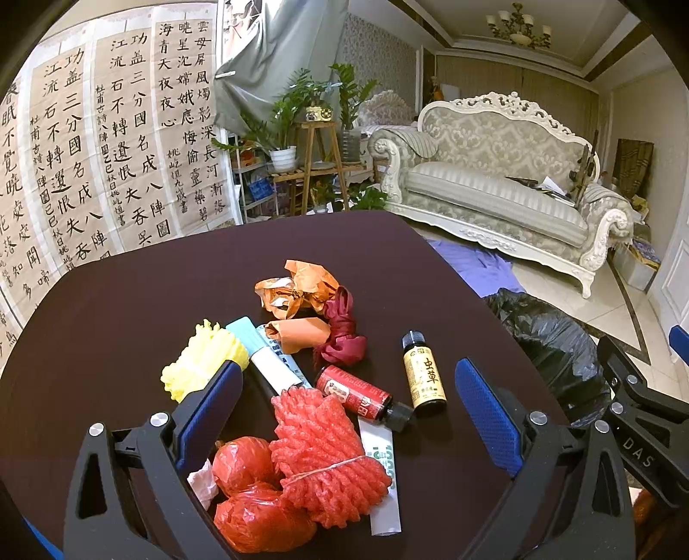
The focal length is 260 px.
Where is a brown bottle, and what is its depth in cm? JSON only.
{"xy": [424, 375], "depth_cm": 17.7}
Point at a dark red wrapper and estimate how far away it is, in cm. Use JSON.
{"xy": [345, 336], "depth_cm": 20.9}
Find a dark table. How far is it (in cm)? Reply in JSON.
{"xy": [129, 310], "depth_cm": 25.5}
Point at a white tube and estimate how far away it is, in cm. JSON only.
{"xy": [276, 366], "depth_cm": 18.7}
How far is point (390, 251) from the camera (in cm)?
36.0
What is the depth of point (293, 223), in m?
0.436
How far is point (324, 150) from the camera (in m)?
1.411
